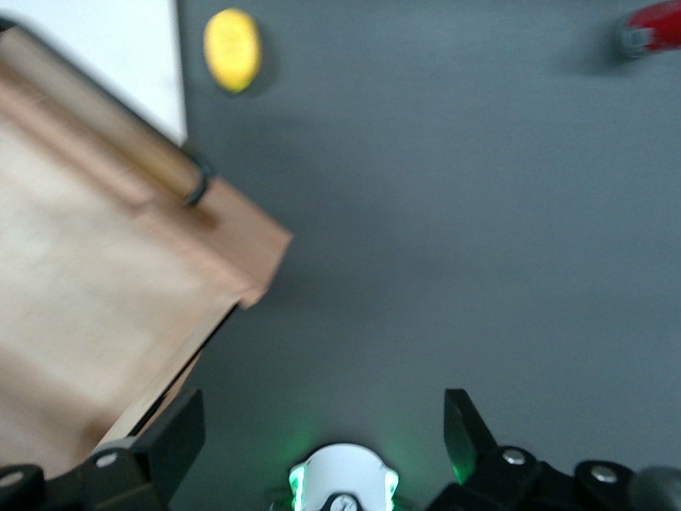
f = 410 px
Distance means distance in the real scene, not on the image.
The distance of point (137,40) from point (577,84) is about 53.7 cm.
Depth-wise, of point (460,407) and point (355,135), the nearer is point (460,407).
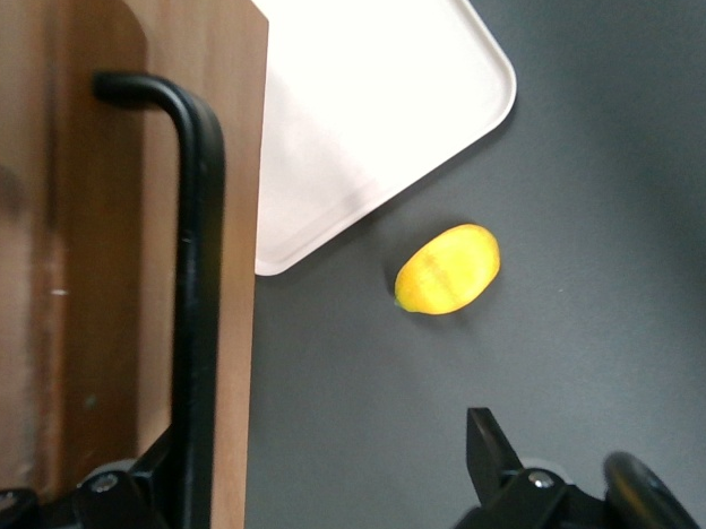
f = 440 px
The distance of point (394,23) from point (121,68) is about 26.5 cm.
Depth-wise, of point (25,251) and point (591,362), the nearer is point (25,251).
